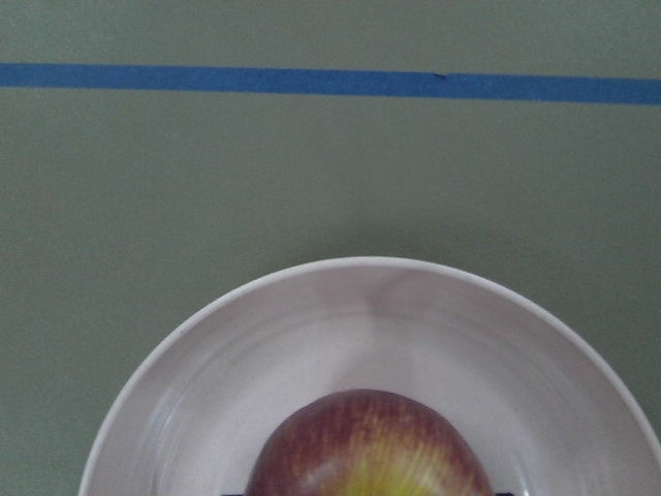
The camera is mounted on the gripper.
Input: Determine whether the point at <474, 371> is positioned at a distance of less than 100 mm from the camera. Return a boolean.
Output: False
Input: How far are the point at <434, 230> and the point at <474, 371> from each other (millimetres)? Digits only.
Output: 54
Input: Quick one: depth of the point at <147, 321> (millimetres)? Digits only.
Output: 191
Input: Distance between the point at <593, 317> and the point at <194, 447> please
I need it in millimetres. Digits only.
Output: 159
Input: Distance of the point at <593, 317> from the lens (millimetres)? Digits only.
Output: 182
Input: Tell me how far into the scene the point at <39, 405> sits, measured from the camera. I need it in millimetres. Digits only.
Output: 193
